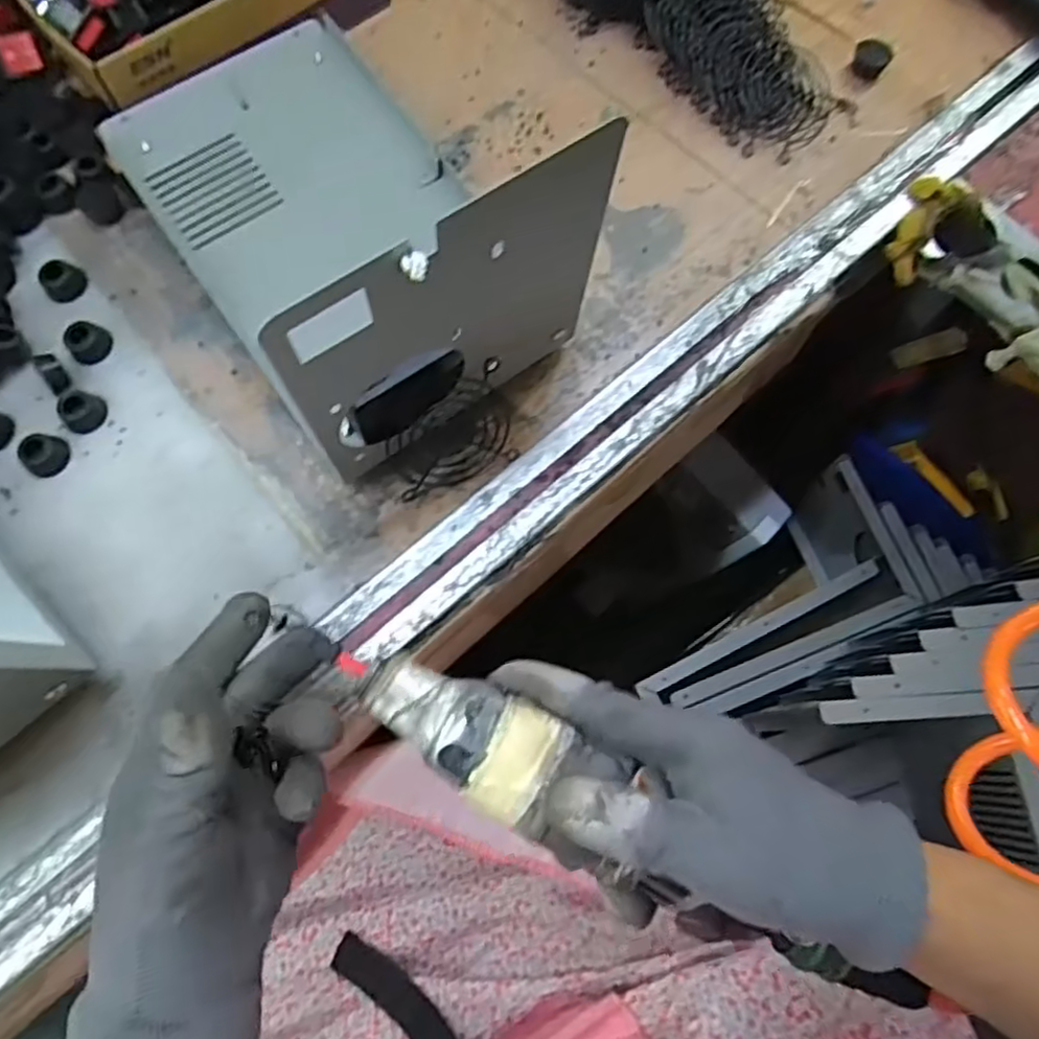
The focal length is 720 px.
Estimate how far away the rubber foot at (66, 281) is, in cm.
42.5
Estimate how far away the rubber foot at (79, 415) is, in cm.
39.8
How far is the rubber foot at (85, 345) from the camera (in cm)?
41.1
